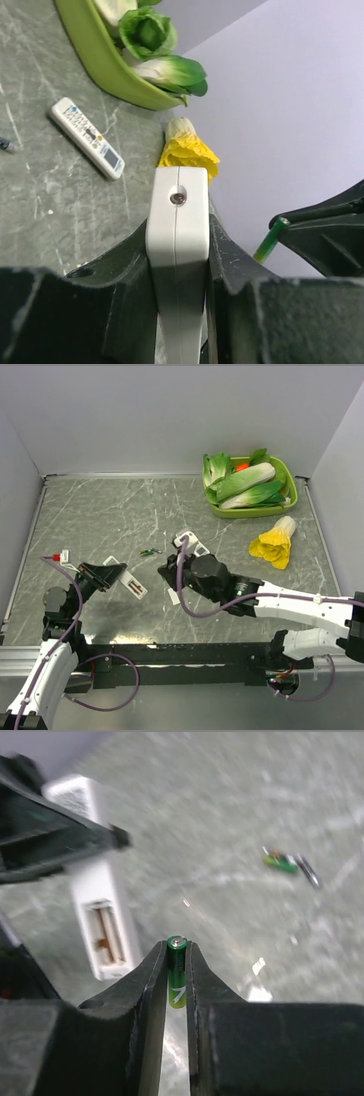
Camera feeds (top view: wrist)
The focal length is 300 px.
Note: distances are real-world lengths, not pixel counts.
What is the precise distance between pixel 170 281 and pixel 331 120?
0.825 metres

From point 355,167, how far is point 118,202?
2.111 ft

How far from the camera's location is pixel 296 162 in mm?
821

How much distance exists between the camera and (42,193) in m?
0.338

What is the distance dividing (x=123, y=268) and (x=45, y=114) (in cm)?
37.6

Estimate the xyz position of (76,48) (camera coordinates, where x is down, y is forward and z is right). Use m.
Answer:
(-0.241, 0.543, -0.189)

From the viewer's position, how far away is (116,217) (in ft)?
1.427

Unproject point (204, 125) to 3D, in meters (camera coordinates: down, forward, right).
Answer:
(-0.176, 0.927, 0.071)

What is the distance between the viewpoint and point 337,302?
3.4cm

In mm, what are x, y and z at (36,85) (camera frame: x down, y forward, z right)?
(-130, 411, -197)

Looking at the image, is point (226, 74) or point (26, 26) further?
point (226, 74)

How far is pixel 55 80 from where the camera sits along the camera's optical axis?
0.456 meters

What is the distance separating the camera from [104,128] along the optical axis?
20.39 inches

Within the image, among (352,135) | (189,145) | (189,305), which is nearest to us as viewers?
(189,305)

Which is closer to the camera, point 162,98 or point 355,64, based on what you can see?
point 162,98

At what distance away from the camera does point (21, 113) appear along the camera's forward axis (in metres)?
0.364

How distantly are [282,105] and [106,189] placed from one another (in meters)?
0.608

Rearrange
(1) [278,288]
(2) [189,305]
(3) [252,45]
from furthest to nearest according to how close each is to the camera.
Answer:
(3) [252,45] → (2) [189,305] → (1) [278,288]

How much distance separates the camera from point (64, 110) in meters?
0.404

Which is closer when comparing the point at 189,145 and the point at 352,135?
the point at 189,145

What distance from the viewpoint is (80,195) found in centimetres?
39.0

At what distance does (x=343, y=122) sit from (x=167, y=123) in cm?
47.2

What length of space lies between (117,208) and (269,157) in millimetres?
545
